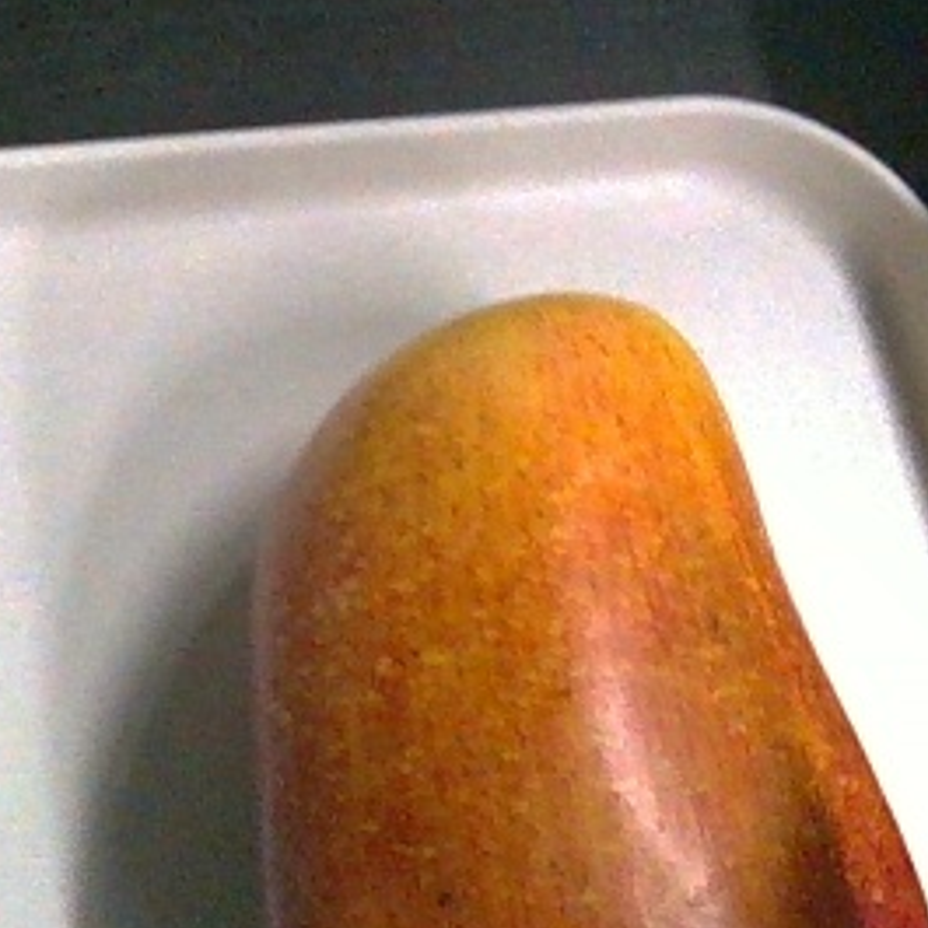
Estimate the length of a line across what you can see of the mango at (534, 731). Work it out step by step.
Real size: about 5.3 cm
Edges: (260, 731), (852, 731)
Size in pixels = 852 - 260 = 592 px
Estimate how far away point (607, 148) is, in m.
0.196
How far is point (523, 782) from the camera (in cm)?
11.3
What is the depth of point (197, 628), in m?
0.170
